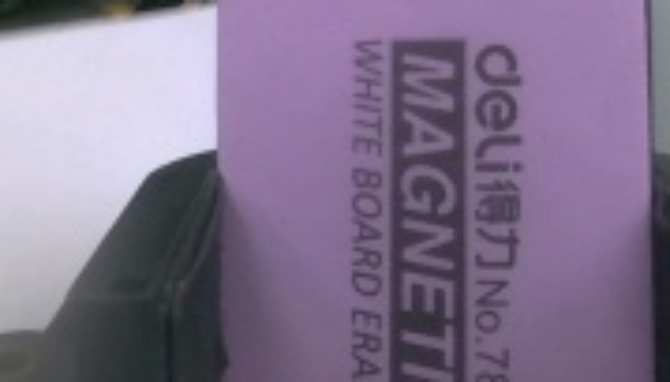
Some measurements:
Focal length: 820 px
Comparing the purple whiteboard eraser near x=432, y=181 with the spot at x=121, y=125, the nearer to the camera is the purple whiteboard eraser near x=432, y=181.
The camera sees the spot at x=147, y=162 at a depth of 384 mm.
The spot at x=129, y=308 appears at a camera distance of 71 mm.
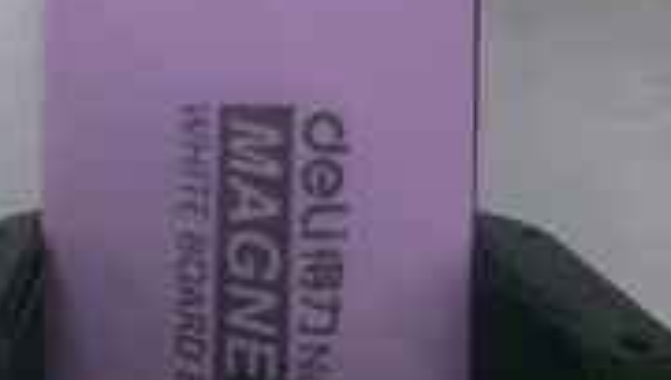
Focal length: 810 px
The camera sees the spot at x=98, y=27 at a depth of 86 mm.
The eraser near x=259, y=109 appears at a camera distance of 86 mm.
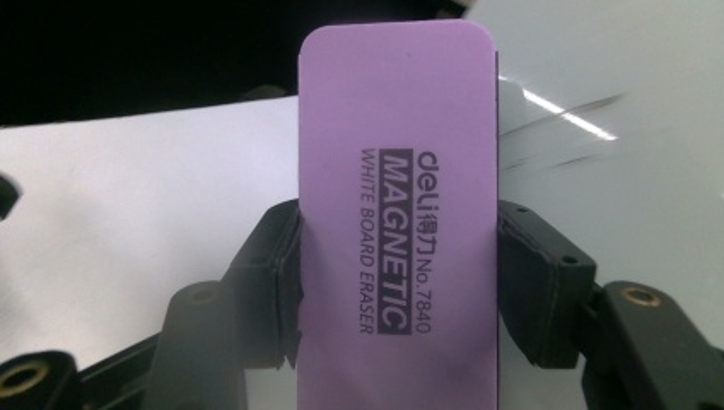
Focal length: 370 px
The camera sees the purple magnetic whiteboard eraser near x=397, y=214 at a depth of 88 mm.
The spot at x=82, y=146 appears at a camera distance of 316 mm.
